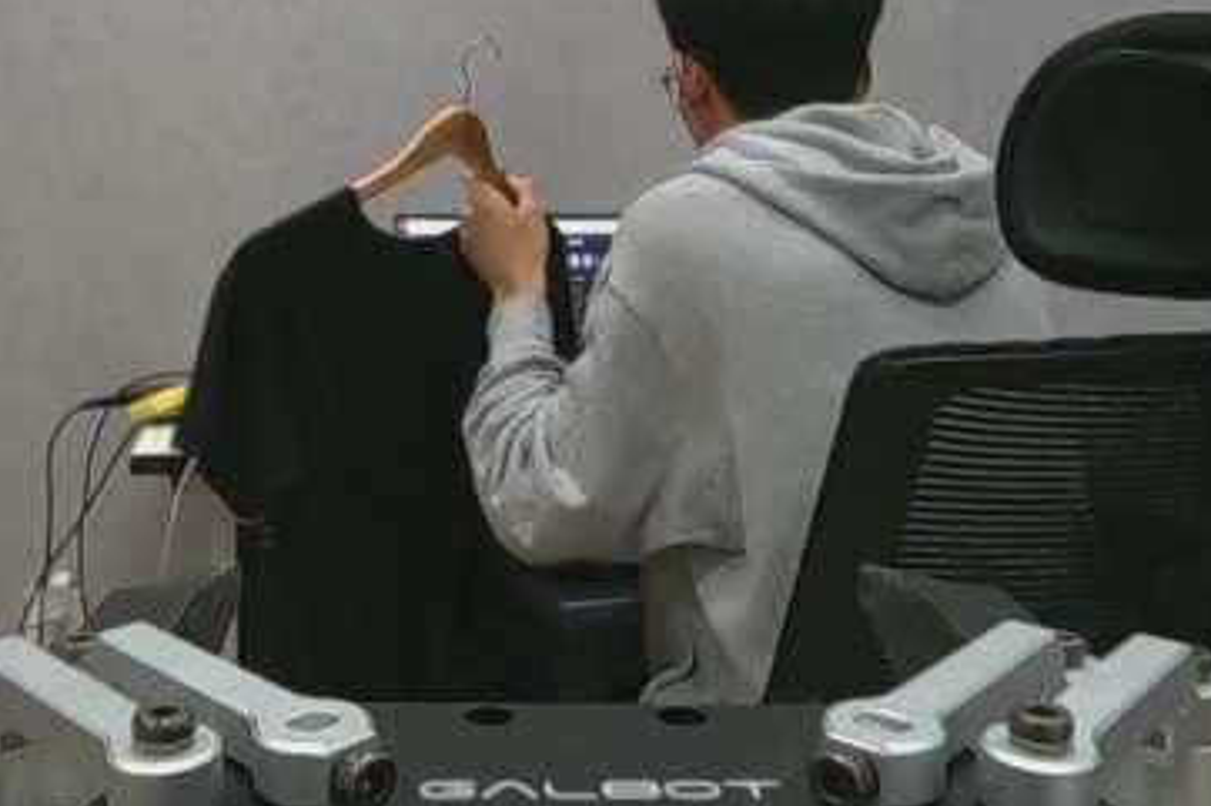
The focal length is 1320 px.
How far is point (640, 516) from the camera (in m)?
1.058
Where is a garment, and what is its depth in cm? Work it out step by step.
Pixel: (827, 239)
Edges: (584, 557), (924, 126)
Size in pixels = √((924 − 584)² + (557 − 126)²) = 549 px
True size ≈ 44.0 cm
Depth = focal length × true size / size in pixels = 1320 × 44.0 / 549 = 105.8 cm
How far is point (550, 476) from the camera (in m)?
1.062
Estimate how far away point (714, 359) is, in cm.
99.7
